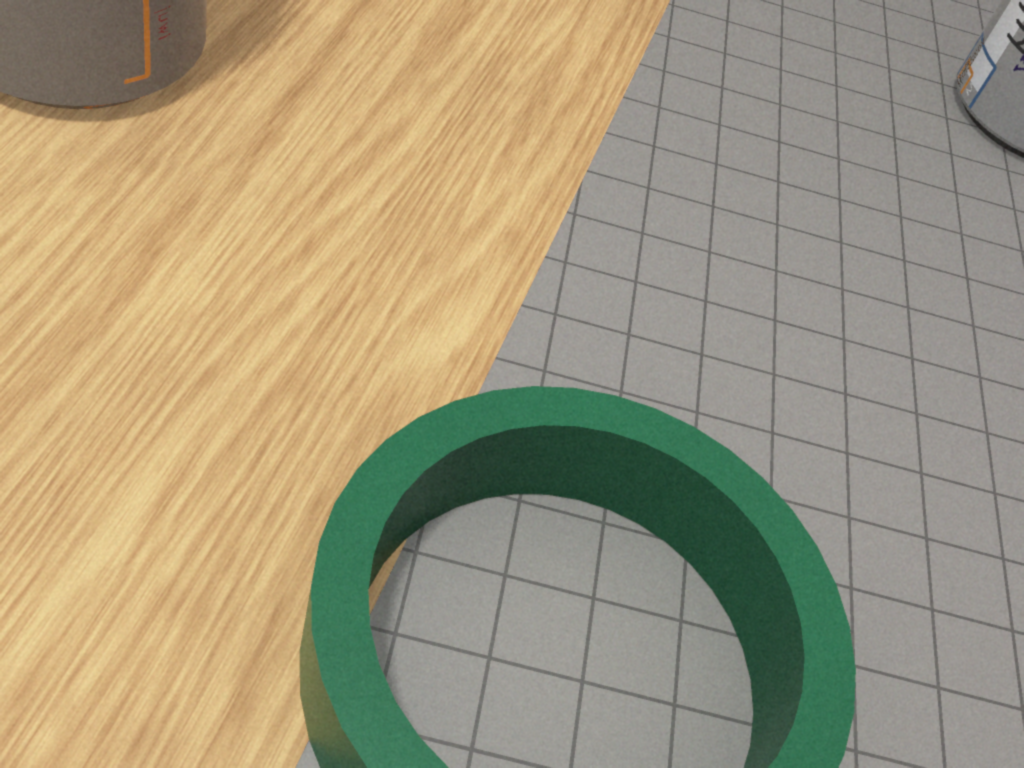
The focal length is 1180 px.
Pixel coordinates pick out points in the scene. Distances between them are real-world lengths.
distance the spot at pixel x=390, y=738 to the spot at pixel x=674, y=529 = 0.081 m.
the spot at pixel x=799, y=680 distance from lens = 0.202 m.
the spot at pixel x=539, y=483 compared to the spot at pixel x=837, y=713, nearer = The spot at pixel x=837, y=713.
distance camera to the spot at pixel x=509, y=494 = 0.240 m.
